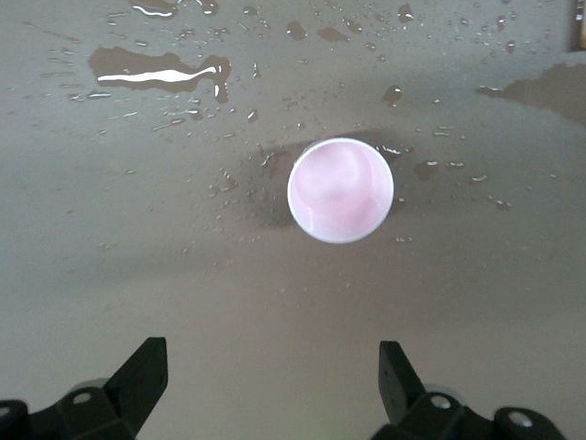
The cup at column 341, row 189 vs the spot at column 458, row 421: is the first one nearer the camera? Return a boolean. False
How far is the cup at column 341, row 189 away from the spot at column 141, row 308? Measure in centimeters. I get 24.9 centimeters.
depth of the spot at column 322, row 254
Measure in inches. Close to 14.6 inches.
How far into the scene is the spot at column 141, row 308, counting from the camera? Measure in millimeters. Maybe 388 millimeters.
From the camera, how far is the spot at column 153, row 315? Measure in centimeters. Around 39.2 centimeters.
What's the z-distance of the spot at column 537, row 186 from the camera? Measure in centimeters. About 34.9 centimeters from the camera.
